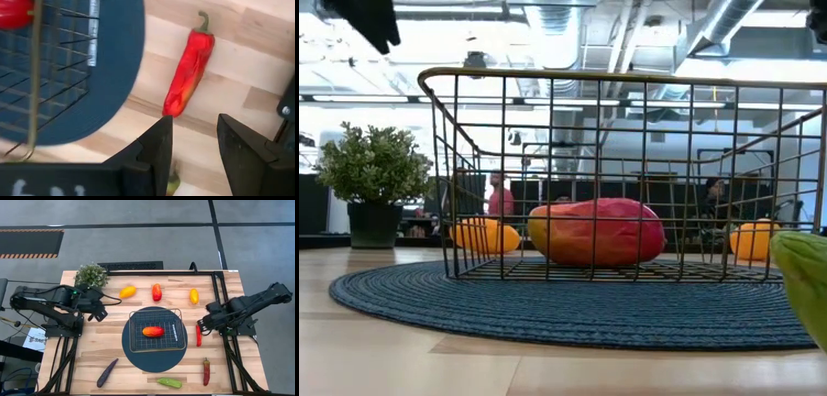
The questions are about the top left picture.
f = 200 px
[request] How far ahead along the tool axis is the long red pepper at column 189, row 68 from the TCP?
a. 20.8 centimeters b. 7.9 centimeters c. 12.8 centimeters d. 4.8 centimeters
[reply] c. 12.8 centimeters
